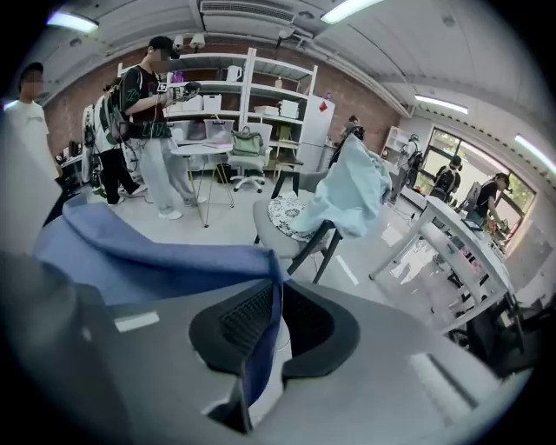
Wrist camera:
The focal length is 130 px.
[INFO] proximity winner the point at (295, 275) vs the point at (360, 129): point at (295, 275)
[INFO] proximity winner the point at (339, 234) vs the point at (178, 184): point at (339, 234)
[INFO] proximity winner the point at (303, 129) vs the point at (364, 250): point at (364, 250)
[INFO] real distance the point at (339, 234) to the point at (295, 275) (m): 0.59
